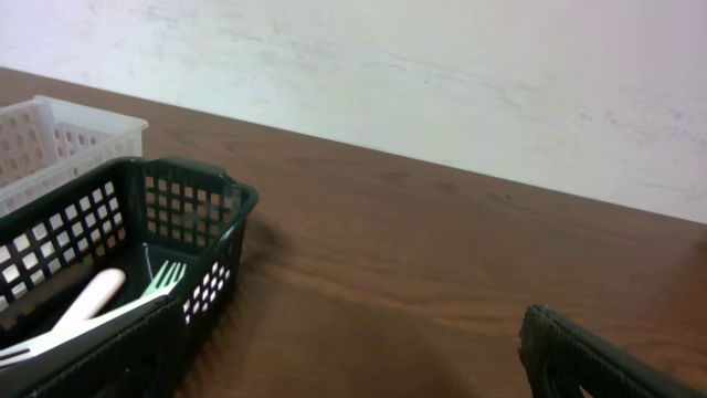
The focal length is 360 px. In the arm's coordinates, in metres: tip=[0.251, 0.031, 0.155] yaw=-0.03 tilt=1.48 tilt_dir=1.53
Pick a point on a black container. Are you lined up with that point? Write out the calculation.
Black container: at (167, 210)
Going straight down, the gripper lands: below the picture
Offset right in the picture ≈ -0.150 m
Offset up in the picture ≈ 0.200 m
Picture right, in the arm's axes = (cos(yaw), sin(yaw)) = (cos(-0.03), sin(-0.03)) = (1.000, -0.030)
Picture up, in the arm's axes = (-sin(yaw), cos(yaw)) = (0.030, 1.000)
Move = offset right × picture right + offset up × picture up = -0.150 × (1.000, -0.030) + 0.200 × (0.030, 1.000) = (-0.144, 0.205) m
Target = tip + move = (0.251, 0.031) + (-0.144, 0.205) = (0.107, 0.236) m
Distance to move = √((-0.144)² + 0.205²) = 0.251 m
Lined up (within 0.02 m)? 0.251 ≥ 0.02, so no
